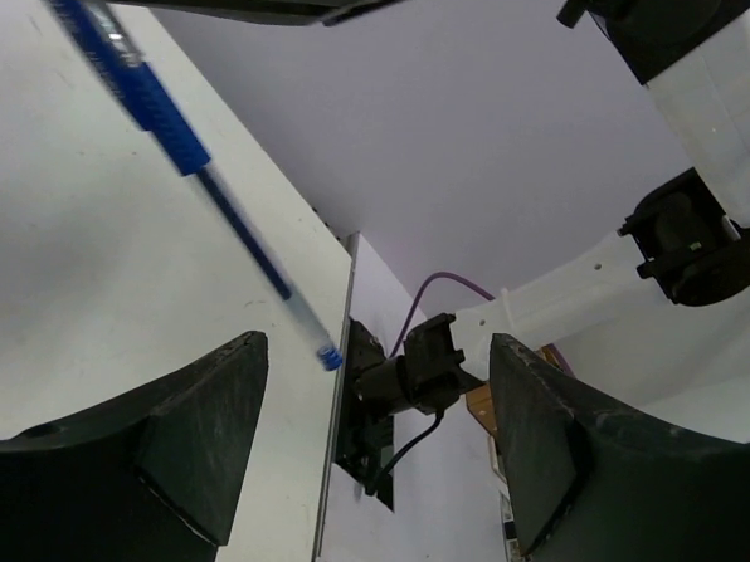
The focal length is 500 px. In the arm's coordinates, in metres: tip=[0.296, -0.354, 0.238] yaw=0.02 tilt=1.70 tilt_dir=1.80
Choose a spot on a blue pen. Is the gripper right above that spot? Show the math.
Blue pen: pixel (84, 15)
Where the gripper would land: left of the image
Gap right in the image ≈ -0.108 m (measured in the arm's xy plane; from this camera angle, the point appears right of the landing spot)
Gap up in the image ≈ 0.019 m
Image right, in the arm's axes = (cos(yaw), sin(yaw)) = (cos(0.02), sin(0.02)) = (1.000, 0.020)
Image up, in the arm's axes = (-sin(yaw), cos(yaw)) = (-0.020, 1.000)
Move = gap right * image right + gap up * image up = -0.108 * (1.000, 0.020) + 0.019 * (-0.020, 1.000) = (-0.108, 0.017) m
New position = tip + move = (0.296, -0.354) + (-0.108, 0.017) = (0.188, -0.337) m
Distance to move = sqrt((-0.108)^2 + 0.017^2) = 0.109 m
Lined up (within 0.02 m)? 0.109 >= 0.02, so no
